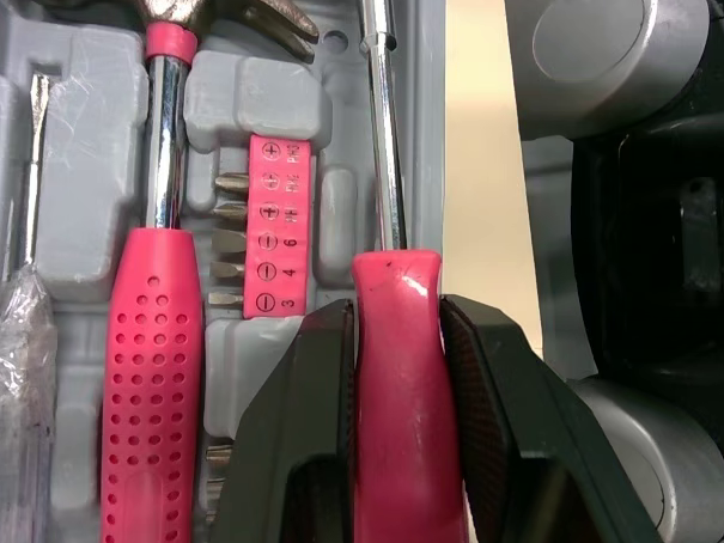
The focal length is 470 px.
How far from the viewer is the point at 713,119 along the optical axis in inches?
9.01

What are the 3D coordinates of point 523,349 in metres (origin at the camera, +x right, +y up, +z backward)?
(0.025, -0.012, -0.072)

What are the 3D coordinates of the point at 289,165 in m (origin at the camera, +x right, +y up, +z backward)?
(-0.020, 0.029, -0.132)

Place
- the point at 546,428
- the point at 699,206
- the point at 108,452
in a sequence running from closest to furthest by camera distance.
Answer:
1. the point at 546,428
2. the point at 108,452
3. the point at 699,206

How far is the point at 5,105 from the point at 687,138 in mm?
283

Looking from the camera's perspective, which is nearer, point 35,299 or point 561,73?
point 35,299

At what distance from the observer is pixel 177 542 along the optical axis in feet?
0.377

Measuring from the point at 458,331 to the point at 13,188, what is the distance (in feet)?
0.379

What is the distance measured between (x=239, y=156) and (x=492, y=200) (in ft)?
0.284

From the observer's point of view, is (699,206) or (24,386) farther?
(699,206)

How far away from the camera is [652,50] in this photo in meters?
0.237

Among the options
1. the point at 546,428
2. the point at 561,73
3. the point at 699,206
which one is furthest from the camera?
the point at 561,73

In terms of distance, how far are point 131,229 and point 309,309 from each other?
0.052 metres

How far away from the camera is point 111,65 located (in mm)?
126

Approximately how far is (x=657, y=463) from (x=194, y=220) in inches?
9.79

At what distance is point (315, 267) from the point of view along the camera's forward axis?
0.440ft

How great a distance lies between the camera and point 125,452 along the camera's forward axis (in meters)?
0.113

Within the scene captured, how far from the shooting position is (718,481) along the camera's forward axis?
0.237 metres

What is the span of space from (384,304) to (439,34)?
9.3 cm

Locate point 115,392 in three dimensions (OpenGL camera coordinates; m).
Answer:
(-0.060, -0.030, -0.113)

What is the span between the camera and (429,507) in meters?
0.077

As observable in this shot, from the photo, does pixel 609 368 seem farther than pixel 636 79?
Yes

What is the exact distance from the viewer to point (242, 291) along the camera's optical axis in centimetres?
13.1
